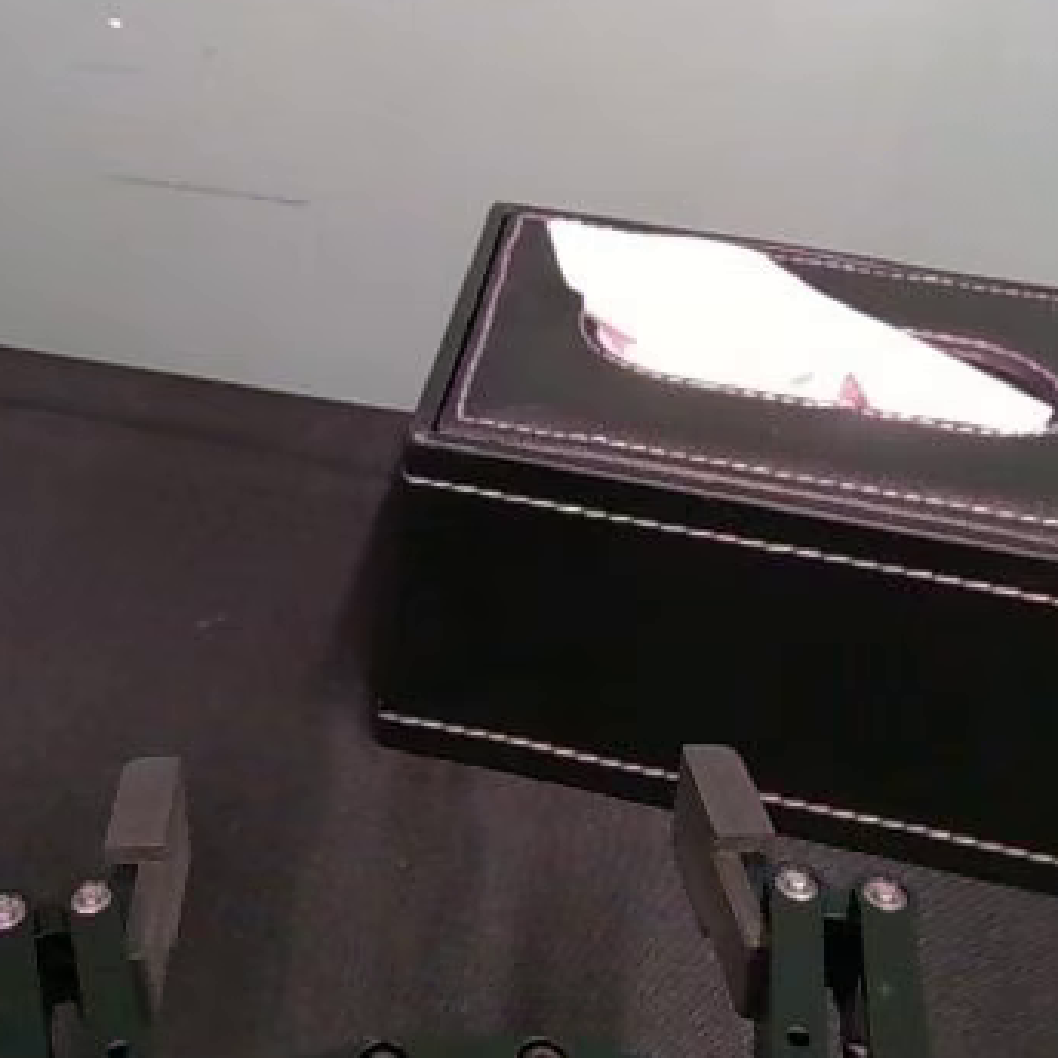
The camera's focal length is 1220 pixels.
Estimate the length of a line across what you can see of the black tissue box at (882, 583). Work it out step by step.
Physical size: about 15.0 cm
Edge pixels: (836, 842), (939, 273)
Apparent size = sqrt((939 - 836)^2 + (842 - 273)^2) = 578 px
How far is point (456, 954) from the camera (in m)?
0.259
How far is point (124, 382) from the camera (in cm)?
43.4
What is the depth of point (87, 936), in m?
0.148
